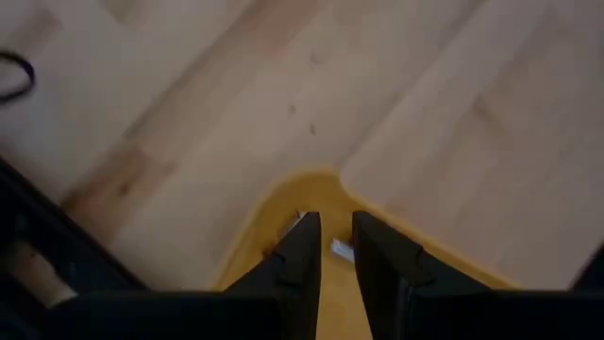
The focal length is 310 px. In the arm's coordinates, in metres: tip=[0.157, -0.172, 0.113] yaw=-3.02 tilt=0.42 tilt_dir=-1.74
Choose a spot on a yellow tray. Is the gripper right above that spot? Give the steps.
Yellow tray: pixel (309, 193)
Going straight down, the gripper lands at: (297, 207)
Offset right in the picture ≈ 0.008 m
Offset up in the picture ≈ 0.011 m
Picture right, in the arm's axes = (cos(yaw), sin(yaw)) = (cos(-3.02), sin(-3.02)) = (-0.993, -0.121)
Picture up, in the arm's axes = (-sin(yaw), cos(yaw)) = (0.121, -0.993)
Move = offset right × picture right + offset up × picture up = 0.008 × (-0.993, -0.121) + 0.011 × (0.121, -0.993) = (-0.007, -0.012) m
Target = tip + move = (0.157, -0.172) + (-0.007, -0.012) = (0.150, -0.184) m
Length of the move = √((-0.007)² + (-0.012)²) = 0.014 m
Lined up (within 0.02 m)? 0.014 < 0.02, so yes
